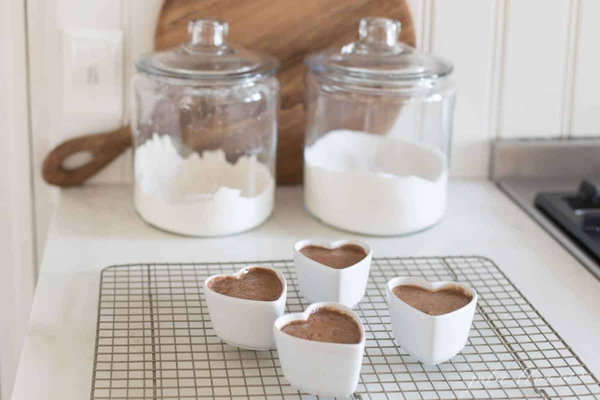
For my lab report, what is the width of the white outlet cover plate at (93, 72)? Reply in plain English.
About 0.07m.
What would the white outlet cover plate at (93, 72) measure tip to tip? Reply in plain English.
0.11m, roughly.
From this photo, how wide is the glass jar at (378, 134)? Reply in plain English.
Around 0.17m, I'd say.
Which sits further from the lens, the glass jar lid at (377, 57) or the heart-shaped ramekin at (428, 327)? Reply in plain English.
The glass jar lid, I'd say.
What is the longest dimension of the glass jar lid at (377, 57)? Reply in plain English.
0.17m.
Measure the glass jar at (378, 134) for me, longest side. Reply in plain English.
It measures roughly 0.26m.
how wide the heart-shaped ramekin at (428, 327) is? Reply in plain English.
Looks like 0.08m.
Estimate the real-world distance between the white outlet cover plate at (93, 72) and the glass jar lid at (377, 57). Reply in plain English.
I'd say 0.36m.
